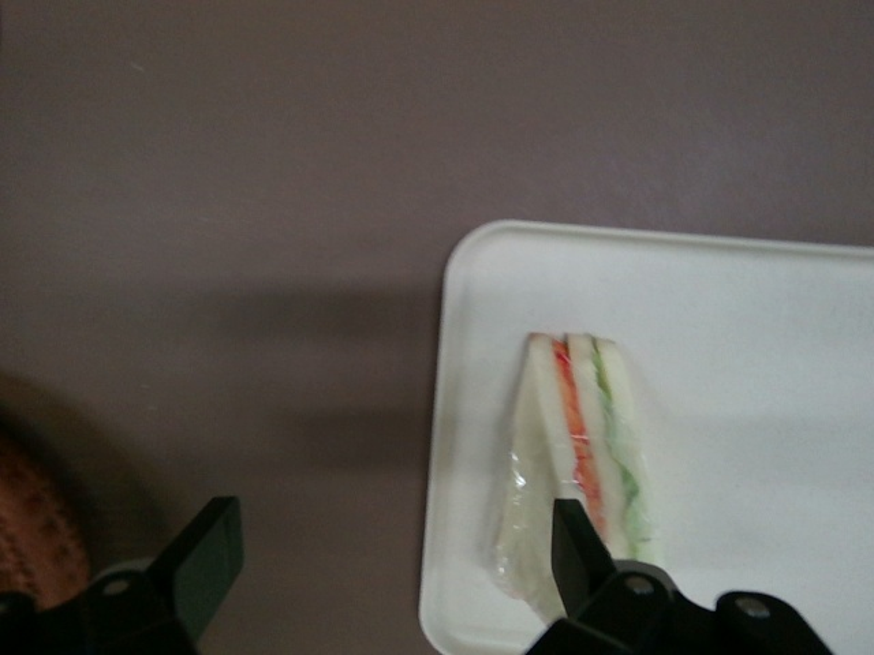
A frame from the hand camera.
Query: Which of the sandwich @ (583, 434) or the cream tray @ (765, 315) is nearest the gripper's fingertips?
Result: sandwich
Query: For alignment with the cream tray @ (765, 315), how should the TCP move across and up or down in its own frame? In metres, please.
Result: right: 0.186 and up: 0.042
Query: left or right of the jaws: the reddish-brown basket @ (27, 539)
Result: left
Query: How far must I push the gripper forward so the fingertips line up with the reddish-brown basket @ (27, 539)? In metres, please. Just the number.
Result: 0.108
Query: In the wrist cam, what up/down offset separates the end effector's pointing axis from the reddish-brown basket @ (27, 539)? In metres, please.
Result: down: 0.076
